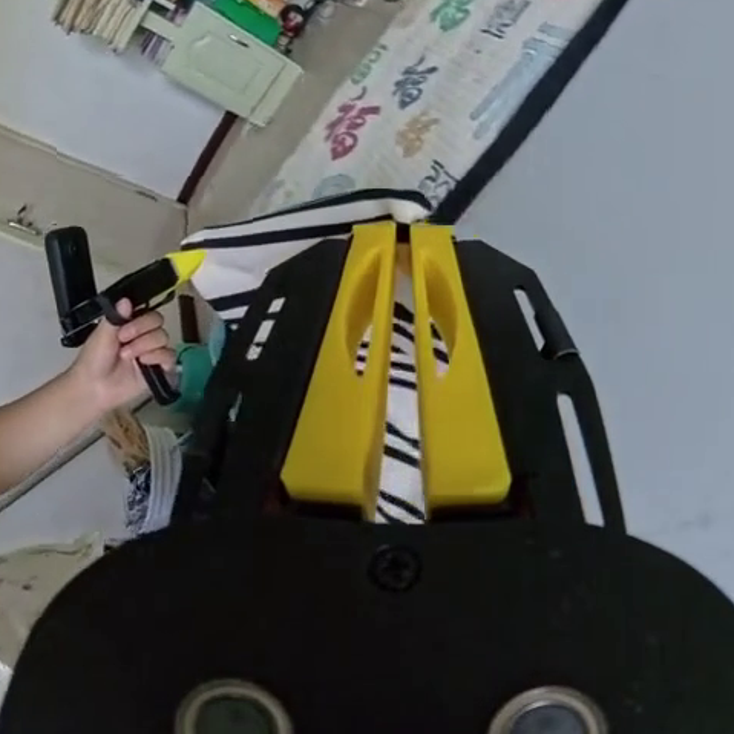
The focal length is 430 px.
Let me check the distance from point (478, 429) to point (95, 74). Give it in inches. 137.2
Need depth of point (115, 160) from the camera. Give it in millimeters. 2858
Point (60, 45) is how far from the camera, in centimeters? 195.0
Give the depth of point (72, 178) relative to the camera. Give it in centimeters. 260.1
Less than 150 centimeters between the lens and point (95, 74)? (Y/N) N
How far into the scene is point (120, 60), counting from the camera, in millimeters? 2222
